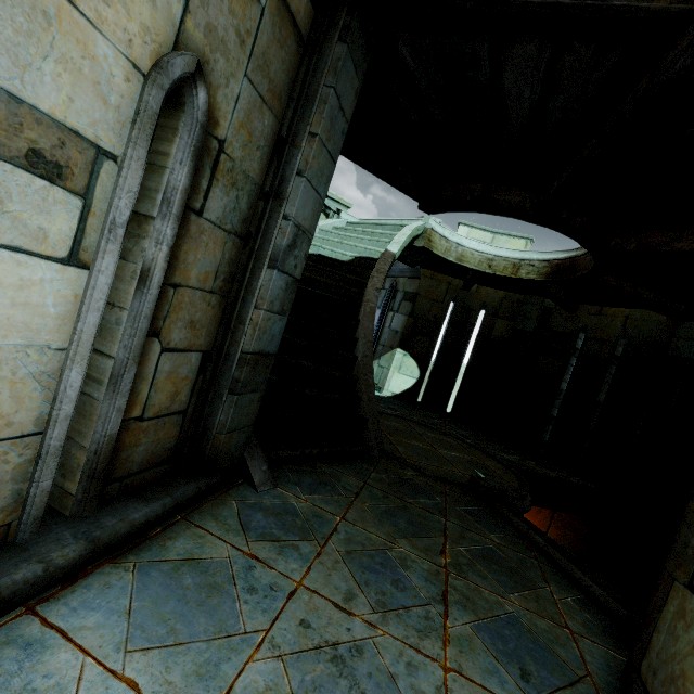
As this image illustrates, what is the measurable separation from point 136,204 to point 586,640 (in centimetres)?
418

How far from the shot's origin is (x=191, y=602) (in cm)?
183

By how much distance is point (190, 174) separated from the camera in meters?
1.92

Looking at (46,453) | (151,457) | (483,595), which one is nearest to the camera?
(46,453)

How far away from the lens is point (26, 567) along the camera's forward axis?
5.19ft

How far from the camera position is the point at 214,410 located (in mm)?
2816

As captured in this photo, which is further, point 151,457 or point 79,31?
point 151,457

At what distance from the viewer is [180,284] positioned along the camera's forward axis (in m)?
2.16

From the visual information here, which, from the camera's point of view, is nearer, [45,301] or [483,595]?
[45,301]

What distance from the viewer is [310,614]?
6.56ft

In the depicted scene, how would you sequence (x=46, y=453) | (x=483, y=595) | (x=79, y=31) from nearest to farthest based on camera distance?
(x=79, y=31)
(x=46, y=453)
(x=483, y=595)

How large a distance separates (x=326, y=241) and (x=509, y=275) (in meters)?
4.15

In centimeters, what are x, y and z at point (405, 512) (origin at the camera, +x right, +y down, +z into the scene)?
(60, 172, 362)

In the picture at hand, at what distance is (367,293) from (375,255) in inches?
53.5

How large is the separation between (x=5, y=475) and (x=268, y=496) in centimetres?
188

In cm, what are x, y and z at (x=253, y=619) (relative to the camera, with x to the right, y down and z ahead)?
(-50, 145, 185)

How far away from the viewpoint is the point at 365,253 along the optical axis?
7398mm

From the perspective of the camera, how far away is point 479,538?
3580mm

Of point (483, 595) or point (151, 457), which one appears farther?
point (483, 595)

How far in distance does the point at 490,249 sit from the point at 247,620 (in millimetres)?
8160

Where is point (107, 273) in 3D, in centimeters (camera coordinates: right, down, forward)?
(-115, -35, 166)

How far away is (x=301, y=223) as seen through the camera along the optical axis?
292cm

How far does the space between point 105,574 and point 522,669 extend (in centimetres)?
247
